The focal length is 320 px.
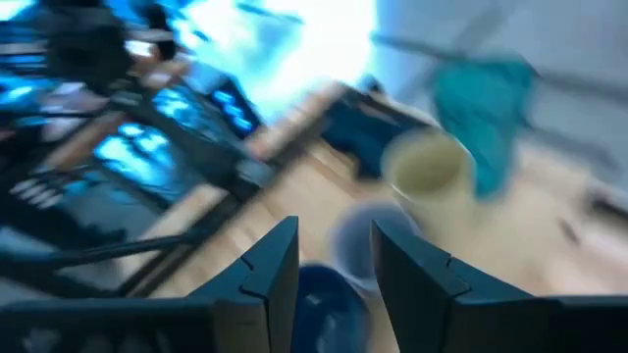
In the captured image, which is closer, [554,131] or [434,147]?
[434,147]

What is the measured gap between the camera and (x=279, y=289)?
66mm

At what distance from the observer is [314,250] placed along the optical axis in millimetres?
578

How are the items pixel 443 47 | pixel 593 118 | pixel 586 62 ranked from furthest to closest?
pixel 443 47 > pixel 586 62 > pixel 593 118

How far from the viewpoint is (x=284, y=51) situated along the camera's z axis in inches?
102.75

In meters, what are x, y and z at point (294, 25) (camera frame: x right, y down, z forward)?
(-0.158, -1.312, 2.774)

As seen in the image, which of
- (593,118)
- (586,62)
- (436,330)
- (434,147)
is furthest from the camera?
(586,62)

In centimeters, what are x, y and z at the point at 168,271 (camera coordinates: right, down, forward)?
(-31.6, 20.7, 69.3)

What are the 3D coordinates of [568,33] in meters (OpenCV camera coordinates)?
(1.318, -0.734, 1.627)

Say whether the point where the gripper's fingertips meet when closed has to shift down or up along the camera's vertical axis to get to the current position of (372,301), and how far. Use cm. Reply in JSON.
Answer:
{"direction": "down", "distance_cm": 12.4}

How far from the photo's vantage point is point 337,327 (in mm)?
359

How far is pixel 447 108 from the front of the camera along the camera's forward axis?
30.9 centimetres

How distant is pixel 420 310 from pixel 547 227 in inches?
14.01

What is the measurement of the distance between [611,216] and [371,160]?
1.143ft

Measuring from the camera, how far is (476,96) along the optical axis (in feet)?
0.965

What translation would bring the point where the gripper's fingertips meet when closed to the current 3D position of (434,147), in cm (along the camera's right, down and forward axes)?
(10.3, -4.5, 19.0)

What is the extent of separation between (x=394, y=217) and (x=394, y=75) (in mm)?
1818

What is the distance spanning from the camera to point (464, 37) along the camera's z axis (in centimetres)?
191.4

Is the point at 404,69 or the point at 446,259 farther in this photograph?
the point at 404,69

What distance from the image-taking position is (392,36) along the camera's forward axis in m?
2.191

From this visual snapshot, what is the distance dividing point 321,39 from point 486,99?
2428 mm

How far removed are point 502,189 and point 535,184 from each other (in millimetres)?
33

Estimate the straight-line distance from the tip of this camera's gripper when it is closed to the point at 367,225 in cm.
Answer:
24.7

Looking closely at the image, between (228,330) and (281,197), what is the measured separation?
64.3 centimetres

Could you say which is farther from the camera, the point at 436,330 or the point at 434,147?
the point at 434,147

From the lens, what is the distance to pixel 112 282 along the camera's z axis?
733mm

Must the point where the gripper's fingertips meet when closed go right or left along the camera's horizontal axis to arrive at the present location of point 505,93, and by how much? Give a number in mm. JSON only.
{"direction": "right", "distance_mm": 162}
